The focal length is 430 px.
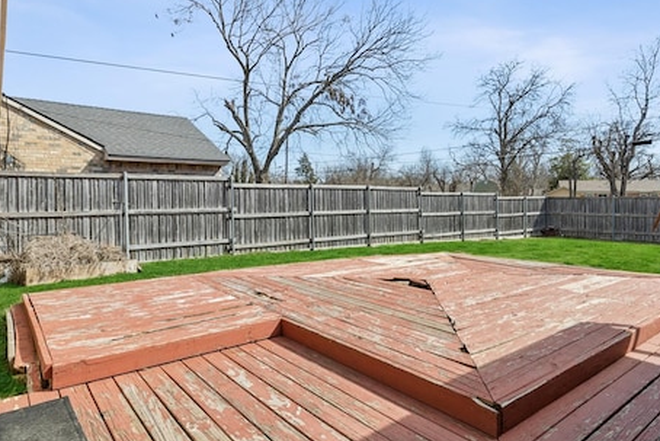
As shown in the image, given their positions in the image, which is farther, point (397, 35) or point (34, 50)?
point (397, 35)

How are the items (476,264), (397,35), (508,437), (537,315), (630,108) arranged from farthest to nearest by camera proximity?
(630,108), (397,35), (476,264), (537,315), (508,437)

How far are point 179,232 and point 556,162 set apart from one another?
96.7ft

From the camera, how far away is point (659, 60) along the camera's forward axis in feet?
60.7

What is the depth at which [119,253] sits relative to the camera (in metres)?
6.92

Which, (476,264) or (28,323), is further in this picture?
(476,264)

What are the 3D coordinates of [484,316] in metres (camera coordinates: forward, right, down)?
(3.25, 1.15, 0.71)

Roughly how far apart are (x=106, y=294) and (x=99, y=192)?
3637mm

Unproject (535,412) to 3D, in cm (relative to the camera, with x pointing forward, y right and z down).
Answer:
(210, 98, 90)

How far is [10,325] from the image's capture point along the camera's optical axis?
360 cm

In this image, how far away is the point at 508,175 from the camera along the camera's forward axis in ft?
77.0

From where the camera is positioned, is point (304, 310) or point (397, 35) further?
point (397, 35)

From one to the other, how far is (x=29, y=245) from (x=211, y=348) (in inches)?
183

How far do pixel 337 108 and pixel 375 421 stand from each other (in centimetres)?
1379

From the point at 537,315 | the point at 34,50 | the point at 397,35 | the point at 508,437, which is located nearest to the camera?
the point at 508,437

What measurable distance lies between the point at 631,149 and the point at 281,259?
72.3 ft

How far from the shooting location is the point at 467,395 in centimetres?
200

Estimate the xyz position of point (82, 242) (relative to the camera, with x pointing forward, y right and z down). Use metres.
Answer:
(6.42, -3.64, 0.31)

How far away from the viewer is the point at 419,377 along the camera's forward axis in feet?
7.26

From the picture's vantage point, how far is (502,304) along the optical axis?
3620mm

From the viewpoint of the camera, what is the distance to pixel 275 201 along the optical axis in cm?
955

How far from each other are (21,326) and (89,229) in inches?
153

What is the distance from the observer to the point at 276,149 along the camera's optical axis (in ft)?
49.9
